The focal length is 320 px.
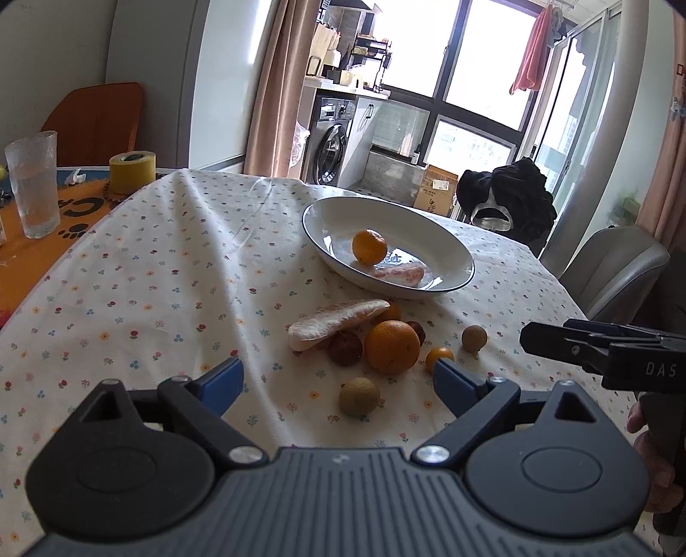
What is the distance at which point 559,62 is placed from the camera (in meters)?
1.39

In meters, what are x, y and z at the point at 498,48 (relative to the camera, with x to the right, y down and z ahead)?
(1.332, -1.983, 1.855)

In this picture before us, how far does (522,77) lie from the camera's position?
58.29 inches

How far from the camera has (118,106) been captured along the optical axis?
72.4cm

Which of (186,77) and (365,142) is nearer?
(186,77)

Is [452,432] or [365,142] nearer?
[452,432]

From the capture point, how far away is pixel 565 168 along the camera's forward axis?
125.8 centimetres

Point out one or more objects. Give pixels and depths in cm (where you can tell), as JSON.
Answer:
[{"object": "yellow tape roll", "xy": [131, 171], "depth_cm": 38.3}, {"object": "orange mat", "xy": [26, 253]}, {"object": "small kumquat", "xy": [437, 355]}, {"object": "pomelo segment", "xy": [339, 324], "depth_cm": 23.8}, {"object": "floral tablecloth", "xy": [150, 278], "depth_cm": 26.4}, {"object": "dark plum", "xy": [345, 348], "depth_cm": 23.8}]

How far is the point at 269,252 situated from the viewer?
1.127ft

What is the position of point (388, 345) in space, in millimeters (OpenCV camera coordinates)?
(36, 43, 228)

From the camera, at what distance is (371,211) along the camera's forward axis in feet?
1.42

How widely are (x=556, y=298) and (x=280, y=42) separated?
121.3 centimetres

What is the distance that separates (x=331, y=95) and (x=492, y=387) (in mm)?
1837

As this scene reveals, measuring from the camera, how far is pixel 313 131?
157.1 cm

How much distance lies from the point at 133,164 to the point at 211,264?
0.867 ft

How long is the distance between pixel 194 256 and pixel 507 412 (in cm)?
30.4

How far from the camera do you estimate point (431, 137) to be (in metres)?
2.54

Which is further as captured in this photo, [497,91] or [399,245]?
[497,91]
